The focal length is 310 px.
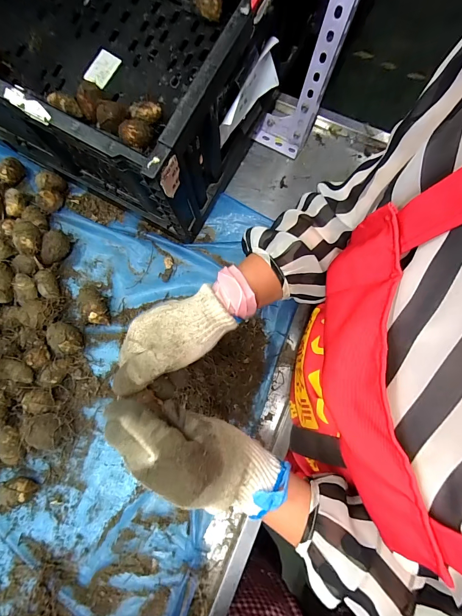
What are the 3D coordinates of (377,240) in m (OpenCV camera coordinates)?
(0.110, -0.051, 0.239)

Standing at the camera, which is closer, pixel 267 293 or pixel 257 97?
pixel 267 293

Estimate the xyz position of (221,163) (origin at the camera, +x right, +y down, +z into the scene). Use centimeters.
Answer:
(-1.5, -21.6, 46.1)

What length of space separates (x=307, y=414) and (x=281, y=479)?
0.325 feet

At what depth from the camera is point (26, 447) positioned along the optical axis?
39.8 centimetres

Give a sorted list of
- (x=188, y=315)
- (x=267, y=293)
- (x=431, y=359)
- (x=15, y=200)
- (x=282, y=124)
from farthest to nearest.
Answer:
(x=282, y=124) > (x=15, y=200) > (x=267, y=293) > (x=188, y=315) > (x=431, y=359)

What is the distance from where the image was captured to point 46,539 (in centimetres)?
40.0

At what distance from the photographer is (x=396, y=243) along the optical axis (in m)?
0.220

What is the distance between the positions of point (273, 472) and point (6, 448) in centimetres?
34.2

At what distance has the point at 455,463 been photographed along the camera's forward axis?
183 mm

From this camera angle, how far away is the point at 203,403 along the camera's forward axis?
423 millimetres

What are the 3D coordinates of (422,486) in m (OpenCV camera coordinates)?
(0.118, 0.111, 0.198)

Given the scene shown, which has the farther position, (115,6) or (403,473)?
(115,6)

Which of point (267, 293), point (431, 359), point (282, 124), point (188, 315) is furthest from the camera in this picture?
point (282, 124)

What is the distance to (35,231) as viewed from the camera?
42.9 centimetres

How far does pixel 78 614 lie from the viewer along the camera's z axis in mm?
378

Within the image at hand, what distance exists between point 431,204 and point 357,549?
277mm

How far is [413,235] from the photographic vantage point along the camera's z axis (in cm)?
20.7

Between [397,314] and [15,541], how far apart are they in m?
0.532

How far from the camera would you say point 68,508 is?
410mm

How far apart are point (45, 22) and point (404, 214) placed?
675 millimetres

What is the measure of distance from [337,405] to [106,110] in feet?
1.674

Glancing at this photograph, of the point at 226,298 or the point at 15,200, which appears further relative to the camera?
the point at 15,200
